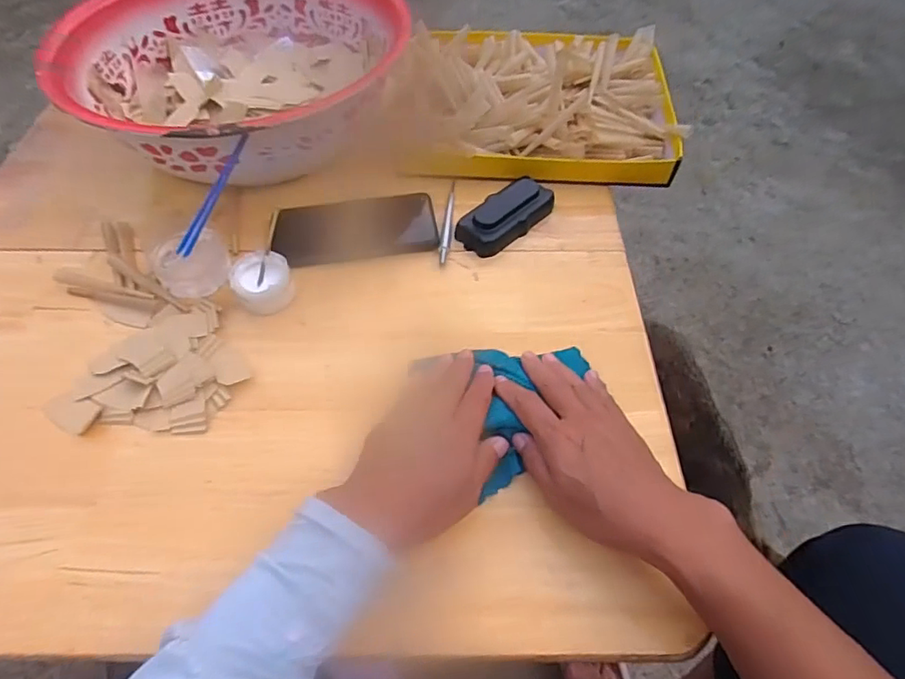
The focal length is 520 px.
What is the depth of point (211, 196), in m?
0.468
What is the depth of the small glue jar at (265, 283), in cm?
46.8
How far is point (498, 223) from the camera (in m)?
0.520
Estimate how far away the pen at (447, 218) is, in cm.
53.3
